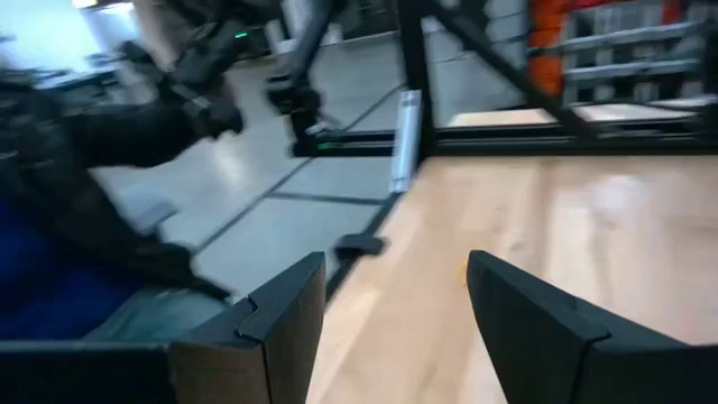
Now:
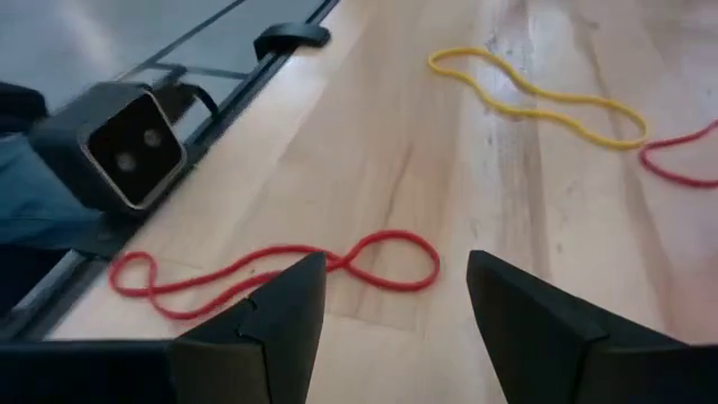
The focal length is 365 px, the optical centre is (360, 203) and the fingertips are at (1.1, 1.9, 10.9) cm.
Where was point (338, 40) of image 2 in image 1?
[389, 250]
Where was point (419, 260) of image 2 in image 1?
out of view
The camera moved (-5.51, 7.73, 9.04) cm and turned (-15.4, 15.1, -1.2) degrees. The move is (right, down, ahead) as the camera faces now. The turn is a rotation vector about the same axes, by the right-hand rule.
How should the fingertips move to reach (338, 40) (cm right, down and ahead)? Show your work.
In image 1: (389, 250)
Lens distortion: small
Without the rotation = (389, 250) rotated by (15.4, -15.1, 1.2) degrees = (291, 150)
Parallax in y = 150 - 40 = 110 px
Pixels from centre = 150 - 203 = -53 px
Depth = (focal length * move down - pixels from centre * move ahead) / parallax = (365 * 7.73 - (-53) * 9.04) / 110 = (2821.45 - (-479.12)) / 110 = 3300.57 / 110 = 30.0 cm
Right of the camera = (x - centre x) * depth / focal length = (338 - 360) * 30.0 / 365 = -1.8 cm
Down from the camera = (y - centre y) * depth / focal length = (40 - 203) * 30.0 / 365 = -13.4 cm
From the fingertips = (right, down, depth) - fingertips = (-1.8, -13.4, 30.0) - (1.1, 1.9, 10.9) = (-2.9, -15.3, 19.1) cm
Between the fingers? no
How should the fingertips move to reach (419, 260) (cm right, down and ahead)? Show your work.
In image 1: out of view, so can't triangulate
Depth by eye: about 15.6 cm
Right of the camera = (x - centre x) * depth / focal length = (419 - 360) * 15.6 / 365 = 2.5 cm
Down from the camera = (y - centre y) * depth / focal length = (260 - 203) * 15.6 / 365 = 2.4 cm
From the fingertips = (right, down, depth) - fingertips = (2.5, 2.4, 15.6) - (1.1, 1.9, 10.9) = (1.4, 0.5, 4.7) cm
Between the fingers? no
